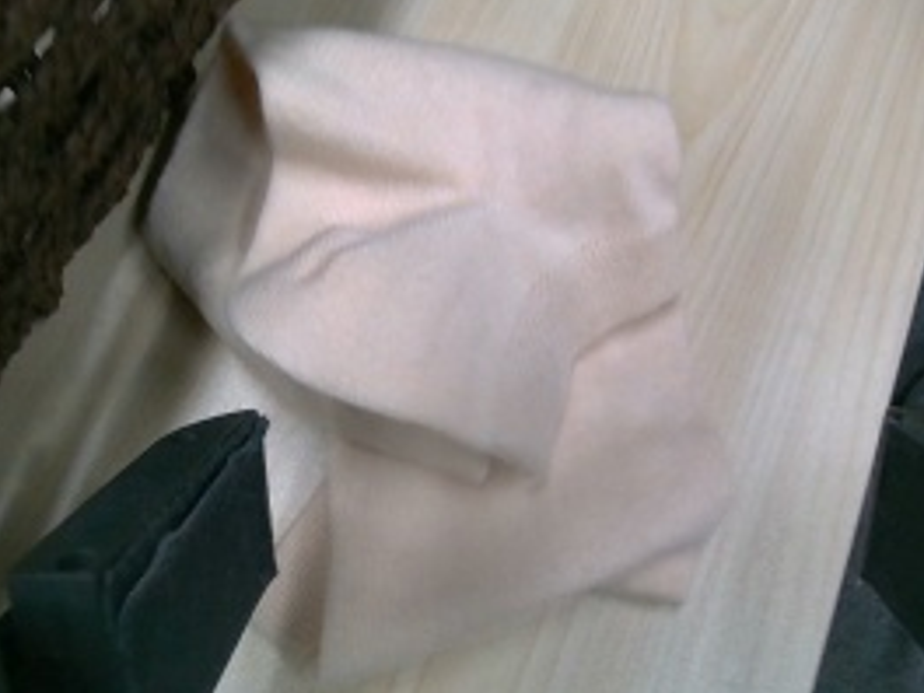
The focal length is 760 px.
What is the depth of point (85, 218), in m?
0.14
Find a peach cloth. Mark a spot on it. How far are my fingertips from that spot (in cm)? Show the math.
Where the fingertips would meet: pixel (558, 453), depth ≈ 11.4 cm
Peach cloth: pixel (414, 211), depth ≈ 14.5 cm
Ahead = object depth − fingertip depth = 14.5 − 11.4 = 3.1 cm
Right of the fingertips ≈ -2.5 cm
Down from the fingertips ≈ -4.4 cm
Distance = √(ahead² + right² + down²) = √(3.1² + (-2.5)² + (-4.4)²) = 5.9 cm
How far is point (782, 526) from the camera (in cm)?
16.8
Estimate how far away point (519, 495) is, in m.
0.16
